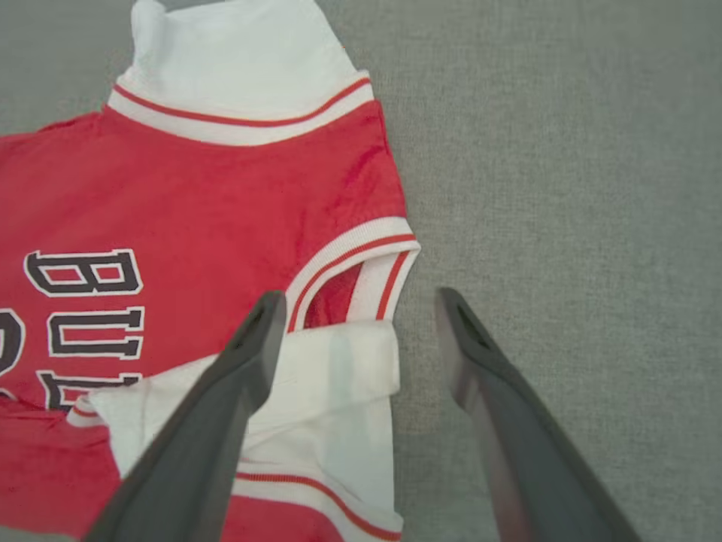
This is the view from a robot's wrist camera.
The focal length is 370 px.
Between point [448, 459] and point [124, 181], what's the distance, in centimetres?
Looks like 22cm.

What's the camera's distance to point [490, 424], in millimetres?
Point [490, 424] sits about 70mm away.

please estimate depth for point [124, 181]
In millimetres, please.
I'd say 205mm.

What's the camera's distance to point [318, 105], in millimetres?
Around 199mm.

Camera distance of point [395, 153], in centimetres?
That's 20cm.

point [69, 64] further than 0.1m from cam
Yes

